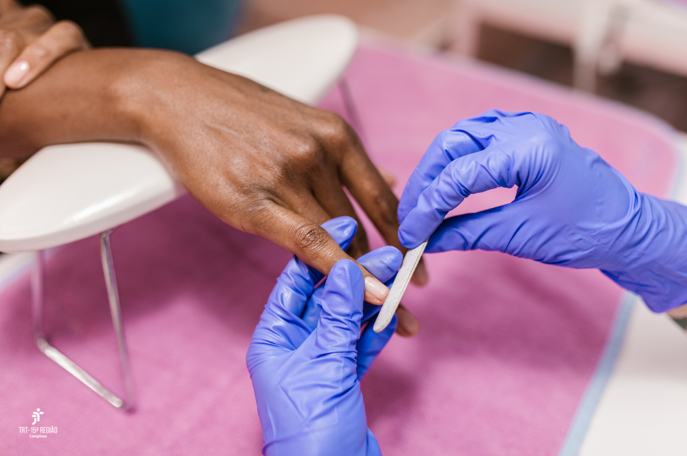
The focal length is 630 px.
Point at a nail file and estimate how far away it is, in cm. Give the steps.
Location: (399, 287)
Edge pixels: (376, 332), (424, 241)
Apparent size = √((424 - 376)² + (332 - 241)²) = 103 px
Actual size ≈ 6.3 cm
Distance from the camera = focal length × actual size / apparent size = 630 × 6.3 / 103 = 38.5 cm
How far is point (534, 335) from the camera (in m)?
0.483
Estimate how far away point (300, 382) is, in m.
0.372
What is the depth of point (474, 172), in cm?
38.5
